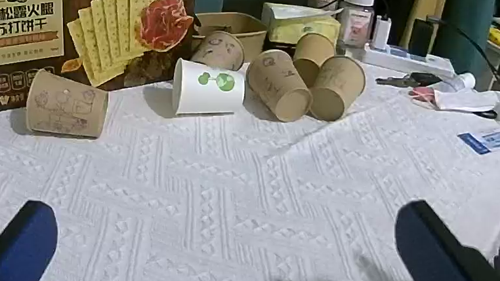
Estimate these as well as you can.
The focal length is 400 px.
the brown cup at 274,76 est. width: 5.9 cm.
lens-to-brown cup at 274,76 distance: 52.2 cm.
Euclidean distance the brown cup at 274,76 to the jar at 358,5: 35.6 cm.
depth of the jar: 77.1 cm.
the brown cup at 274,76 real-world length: 9.6 cm.
